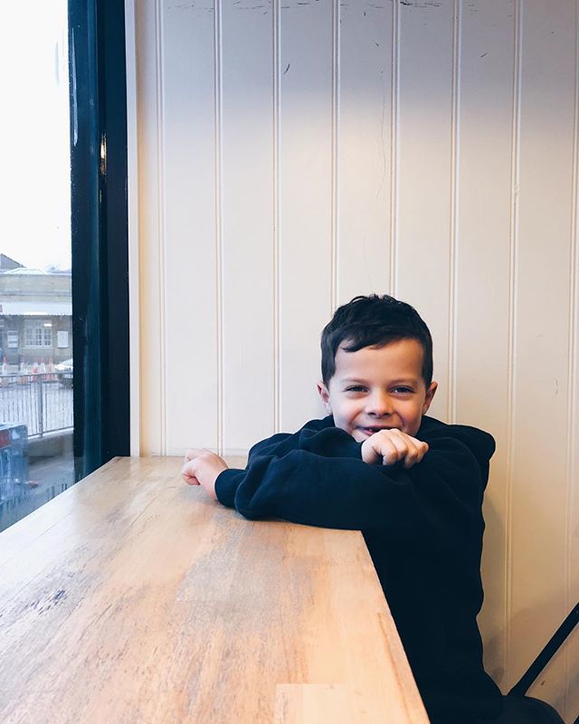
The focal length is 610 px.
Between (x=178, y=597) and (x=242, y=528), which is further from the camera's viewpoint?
(x=242, y=528)

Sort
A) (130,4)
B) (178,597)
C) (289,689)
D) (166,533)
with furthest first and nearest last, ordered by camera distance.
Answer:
(130,4)
(166,533)
(178,597)
(289,689)

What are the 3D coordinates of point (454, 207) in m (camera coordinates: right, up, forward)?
(0.36, 0.34, 1.33)

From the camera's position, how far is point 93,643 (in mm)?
507

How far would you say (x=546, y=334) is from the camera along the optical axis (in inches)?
53.1

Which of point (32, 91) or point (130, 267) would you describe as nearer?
point (32, 91)

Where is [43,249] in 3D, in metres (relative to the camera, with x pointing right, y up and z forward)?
(-0.46, 0.21, 1.15)

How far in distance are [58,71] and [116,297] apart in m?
0.46

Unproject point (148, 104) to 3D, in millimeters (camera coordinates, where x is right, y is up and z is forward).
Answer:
(-308, 563, 1337)

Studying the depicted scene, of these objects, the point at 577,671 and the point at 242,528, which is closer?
the point at 242,528

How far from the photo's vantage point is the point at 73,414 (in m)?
1.31

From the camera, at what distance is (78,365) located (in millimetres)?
1324

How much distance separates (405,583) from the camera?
0.89 metres

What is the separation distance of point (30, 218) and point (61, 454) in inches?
18.7

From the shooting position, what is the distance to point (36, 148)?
1.11m

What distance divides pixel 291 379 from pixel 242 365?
11 cm

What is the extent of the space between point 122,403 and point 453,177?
884 mm

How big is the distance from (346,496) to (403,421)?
0.26 metres

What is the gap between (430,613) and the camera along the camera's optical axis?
886 millimetres

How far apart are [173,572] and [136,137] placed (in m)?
0.99

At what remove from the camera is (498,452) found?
4.48 feet

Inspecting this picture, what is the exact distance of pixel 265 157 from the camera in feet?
4.38

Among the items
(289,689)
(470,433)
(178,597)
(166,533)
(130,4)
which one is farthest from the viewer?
(130,4)
